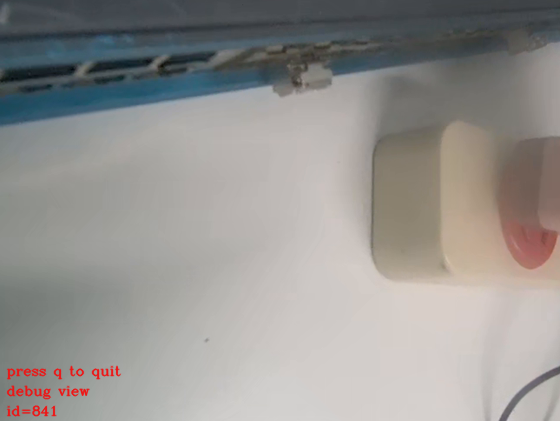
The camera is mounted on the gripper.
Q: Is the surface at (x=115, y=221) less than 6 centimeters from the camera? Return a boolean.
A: false
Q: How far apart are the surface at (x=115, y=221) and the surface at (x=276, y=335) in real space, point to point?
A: 5.0 centimeters
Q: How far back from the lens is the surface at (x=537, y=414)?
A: 23.0 centimeters
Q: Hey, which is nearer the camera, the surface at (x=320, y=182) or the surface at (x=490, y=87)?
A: the surface at (x=320, y=182)
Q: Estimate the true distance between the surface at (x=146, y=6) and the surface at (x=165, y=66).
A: 2.3 centimeters
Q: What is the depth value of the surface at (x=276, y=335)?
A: 16.0 centimeters
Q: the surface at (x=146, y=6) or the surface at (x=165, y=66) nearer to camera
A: the surface at (x=146, y=6)
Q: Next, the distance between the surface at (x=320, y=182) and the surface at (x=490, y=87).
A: 10.5 centimeters
